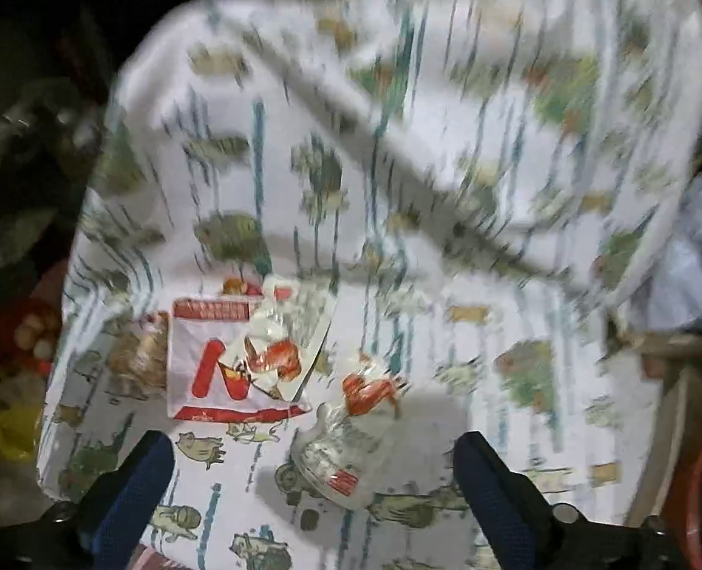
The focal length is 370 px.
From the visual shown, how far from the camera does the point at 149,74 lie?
0.186 m

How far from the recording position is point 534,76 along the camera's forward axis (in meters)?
0.229

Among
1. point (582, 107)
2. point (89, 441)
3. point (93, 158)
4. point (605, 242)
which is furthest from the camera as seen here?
point (93, 158)

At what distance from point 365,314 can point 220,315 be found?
0.132m

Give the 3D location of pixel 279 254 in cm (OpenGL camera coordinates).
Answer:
(-6.3, 2.8, -32.9)

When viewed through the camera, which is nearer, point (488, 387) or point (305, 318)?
point (488, 387)

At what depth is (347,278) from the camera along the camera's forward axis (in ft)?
1.183

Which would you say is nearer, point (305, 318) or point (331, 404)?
point (331, 404)

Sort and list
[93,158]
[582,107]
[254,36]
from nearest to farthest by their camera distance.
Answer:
[254,36], [582,107], [93,158]

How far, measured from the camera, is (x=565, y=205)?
267mm

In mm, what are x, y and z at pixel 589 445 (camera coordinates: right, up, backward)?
(214, -130, -256)

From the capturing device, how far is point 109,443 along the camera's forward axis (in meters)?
0.263

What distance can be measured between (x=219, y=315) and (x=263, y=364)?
62 mm

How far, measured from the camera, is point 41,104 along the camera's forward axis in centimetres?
32.6

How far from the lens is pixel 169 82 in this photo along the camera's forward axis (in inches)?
7.77

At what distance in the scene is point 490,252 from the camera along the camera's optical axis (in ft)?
1.077

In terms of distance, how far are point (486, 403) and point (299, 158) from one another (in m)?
0.240

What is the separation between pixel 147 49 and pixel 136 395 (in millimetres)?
290

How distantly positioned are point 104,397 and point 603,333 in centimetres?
49.8

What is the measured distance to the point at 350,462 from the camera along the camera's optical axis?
10.28 inches

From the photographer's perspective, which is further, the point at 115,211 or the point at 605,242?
the point at 605,242

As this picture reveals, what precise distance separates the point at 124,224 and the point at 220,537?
0.278m

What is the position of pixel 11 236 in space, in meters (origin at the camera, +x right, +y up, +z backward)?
(-0.590, 0.111, -0.453)
